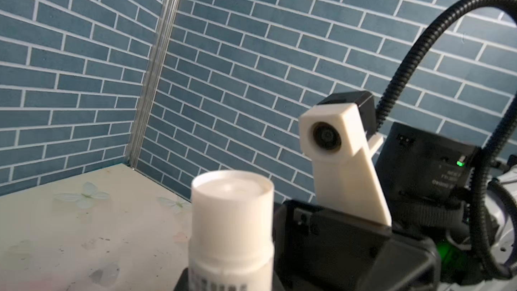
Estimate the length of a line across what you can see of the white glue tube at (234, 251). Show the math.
Actual span ≈ 2.3 cm
Edge pixels: (188, 251), (273, 251)
Apparent span = 273 - 188 = 85 px
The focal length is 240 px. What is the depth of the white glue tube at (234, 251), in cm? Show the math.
Distance = focal length * actual span / apparent span = 240 * 2.3 / 85 = 6.5 cm
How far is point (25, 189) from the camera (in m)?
0.566
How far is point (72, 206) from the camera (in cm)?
54.1
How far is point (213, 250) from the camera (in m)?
0.062
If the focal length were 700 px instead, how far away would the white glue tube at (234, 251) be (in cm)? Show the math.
Distance = focal length * actual span / apparent span = 700 * 2.3 / 85 = 18.9 cm
